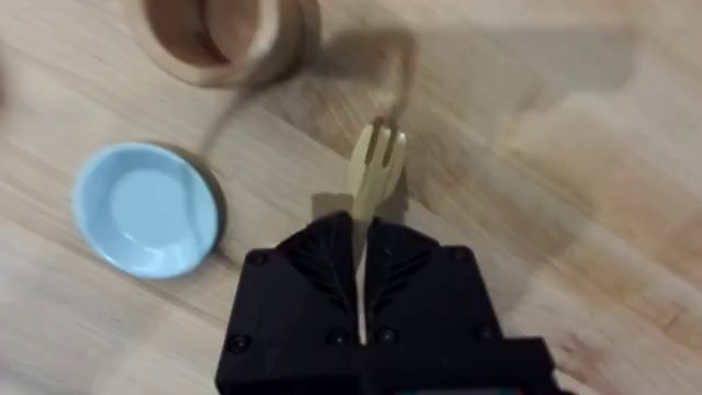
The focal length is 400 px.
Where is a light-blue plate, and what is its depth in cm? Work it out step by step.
Pixel: (145, 206)
Edge pixels: (92, 157), (198, 263)
Size in pixels = sqrt((198 - 92)^2 + (263 - 157)^2) = 150 px
True size: about 8.0 cm
Depth = focal length * true size / size in pixels = 400 * 8.0 / 150 = 21.3 cm
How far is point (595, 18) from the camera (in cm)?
20.0
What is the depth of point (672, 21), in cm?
20.1
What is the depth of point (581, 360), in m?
0.263
